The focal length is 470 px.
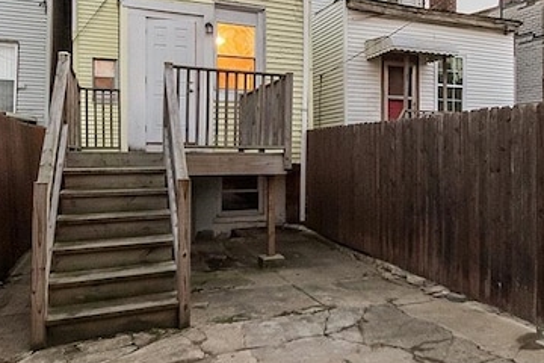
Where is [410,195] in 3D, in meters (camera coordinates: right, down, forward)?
(1.76, 0.18, 5.77)

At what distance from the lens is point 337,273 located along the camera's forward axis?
19.9 feet

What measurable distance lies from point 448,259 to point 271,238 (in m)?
2.49

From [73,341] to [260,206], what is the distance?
539cm

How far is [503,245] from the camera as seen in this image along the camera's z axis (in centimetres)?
424

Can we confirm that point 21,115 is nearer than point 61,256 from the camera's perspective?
No

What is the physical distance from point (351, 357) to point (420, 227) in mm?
2549

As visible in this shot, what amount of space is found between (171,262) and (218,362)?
1.32 metres

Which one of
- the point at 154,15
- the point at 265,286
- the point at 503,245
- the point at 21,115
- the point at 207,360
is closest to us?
the point at 207,360

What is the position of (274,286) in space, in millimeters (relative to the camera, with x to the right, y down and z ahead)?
(57, 1209, 5537)

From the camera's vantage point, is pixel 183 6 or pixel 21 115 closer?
pixel 183 6

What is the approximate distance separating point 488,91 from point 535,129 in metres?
9.09

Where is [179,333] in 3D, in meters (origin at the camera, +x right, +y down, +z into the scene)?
(-0.75, 1.27, 4.14)

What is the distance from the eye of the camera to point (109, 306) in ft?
13.8

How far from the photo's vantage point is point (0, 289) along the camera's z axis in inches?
221

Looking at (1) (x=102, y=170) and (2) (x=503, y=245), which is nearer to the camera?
(2) (x=503, y=245)

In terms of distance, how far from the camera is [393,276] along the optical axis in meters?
5.82

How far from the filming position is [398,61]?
36.0ft

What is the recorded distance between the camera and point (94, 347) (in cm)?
392

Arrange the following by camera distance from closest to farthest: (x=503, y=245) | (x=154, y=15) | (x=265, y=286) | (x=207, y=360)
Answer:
(x=207, y=360)
(x=503, y=245)
(x=265, y=286)
(x=154, y=15)

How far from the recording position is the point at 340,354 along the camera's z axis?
354 cm

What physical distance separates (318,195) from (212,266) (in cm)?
280

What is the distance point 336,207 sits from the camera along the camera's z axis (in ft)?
25.9
